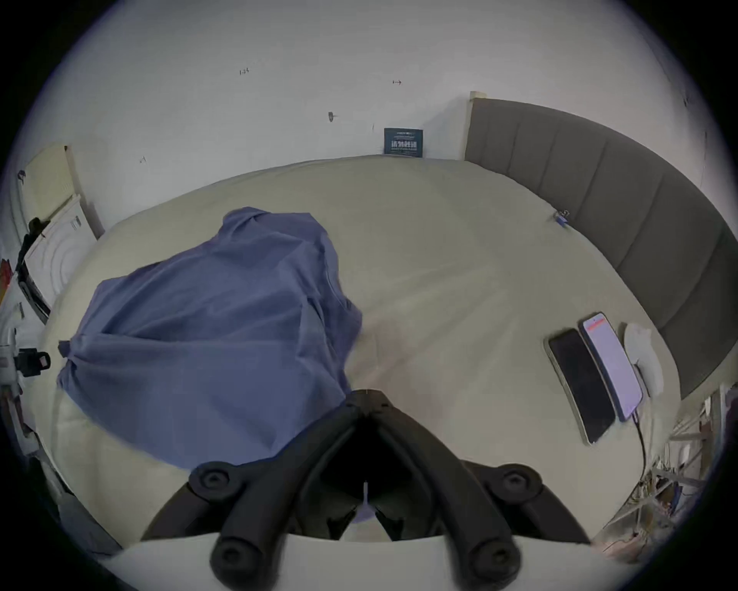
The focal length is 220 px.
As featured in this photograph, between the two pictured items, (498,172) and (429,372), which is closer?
(429,372)

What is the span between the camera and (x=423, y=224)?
35.3 centimetres

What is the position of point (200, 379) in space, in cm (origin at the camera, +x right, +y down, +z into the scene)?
(-16.6, 8.3, 16.3)

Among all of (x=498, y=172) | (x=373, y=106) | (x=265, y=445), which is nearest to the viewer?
(x=265, y=445)

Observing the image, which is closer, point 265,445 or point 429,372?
point 265,445

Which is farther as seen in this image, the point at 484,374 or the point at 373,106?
the point at 373,106

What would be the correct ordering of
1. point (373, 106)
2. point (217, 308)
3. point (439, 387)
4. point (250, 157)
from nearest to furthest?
1. point (439, 387)
2. point (217, 308)
3. point (373, 106)
4. point (250, 157)

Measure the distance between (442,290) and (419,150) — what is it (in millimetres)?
888

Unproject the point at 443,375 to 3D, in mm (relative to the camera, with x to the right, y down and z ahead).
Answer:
(69, 74, 186)

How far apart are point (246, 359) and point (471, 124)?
107.2cm

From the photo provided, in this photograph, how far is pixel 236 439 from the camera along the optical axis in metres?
0.137

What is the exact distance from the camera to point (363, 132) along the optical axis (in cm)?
75.6

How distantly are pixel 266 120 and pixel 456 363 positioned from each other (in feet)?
3.380

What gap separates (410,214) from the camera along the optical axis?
37.7 centimetres

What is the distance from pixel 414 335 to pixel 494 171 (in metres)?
0.740

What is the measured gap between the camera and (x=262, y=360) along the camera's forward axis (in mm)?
178

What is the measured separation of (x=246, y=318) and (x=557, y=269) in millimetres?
448

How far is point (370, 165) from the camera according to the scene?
0.649 metres

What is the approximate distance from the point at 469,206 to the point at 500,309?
271 millimetres

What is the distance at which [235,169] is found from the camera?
2.456 ft

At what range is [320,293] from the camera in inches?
8.36

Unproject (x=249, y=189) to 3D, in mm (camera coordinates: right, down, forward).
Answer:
(-361, -321, 547)

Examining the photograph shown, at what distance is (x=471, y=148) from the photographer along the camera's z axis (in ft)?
2.326
